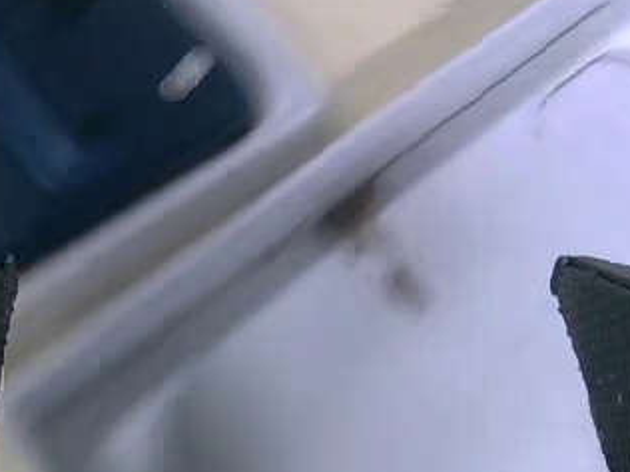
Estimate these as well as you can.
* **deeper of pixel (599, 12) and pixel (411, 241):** Pixel (599, 12).
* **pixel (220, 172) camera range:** 17.2 centimeters.
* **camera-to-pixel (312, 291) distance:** 16.6 centimeters.
